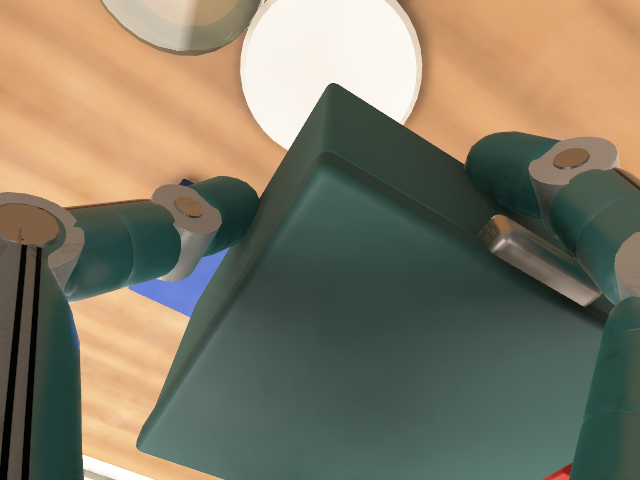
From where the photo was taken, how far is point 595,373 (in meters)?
0.063

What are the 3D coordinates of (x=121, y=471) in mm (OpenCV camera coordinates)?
(-898, 1048, 2024)

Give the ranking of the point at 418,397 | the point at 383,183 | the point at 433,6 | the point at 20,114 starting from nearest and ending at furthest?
the point at 383,183 < the point at 418,397 < the point at 433,6 < the point at 20,114

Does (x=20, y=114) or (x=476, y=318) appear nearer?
(x=476, y=318)

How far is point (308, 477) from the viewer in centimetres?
11.5

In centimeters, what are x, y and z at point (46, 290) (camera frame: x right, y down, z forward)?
(-4.0, 0.7, 6.5)

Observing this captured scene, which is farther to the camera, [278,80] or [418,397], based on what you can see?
[278,80]

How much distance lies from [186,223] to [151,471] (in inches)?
21.70

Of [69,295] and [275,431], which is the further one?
[275,431]

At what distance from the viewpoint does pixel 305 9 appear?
244mm

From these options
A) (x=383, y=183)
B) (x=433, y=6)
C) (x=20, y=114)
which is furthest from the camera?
(x=20, y=114)

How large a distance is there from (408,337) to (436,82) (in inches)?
8.90

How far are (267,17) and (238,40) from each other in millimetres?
27

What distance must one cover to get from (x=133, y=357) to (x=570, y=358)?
417 mm

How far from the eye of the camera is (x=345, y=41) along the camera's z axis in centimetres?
25.2

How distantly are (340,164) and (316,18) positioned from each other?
0.683 feet

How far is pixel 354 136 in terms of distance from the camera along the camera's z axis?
0.285 feet

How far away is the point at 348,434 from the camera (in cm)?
10.4

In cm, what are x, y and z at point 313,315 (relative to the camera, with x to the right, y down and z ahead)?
(-0.1, 1.4, 8.3)

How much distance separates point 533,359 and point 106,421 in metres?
0.513

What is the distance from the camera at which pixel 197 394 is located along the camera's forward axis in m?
0.098

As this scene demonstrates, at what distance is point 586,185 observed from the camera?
8.3cm

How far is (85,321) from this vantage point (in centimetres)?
40.3
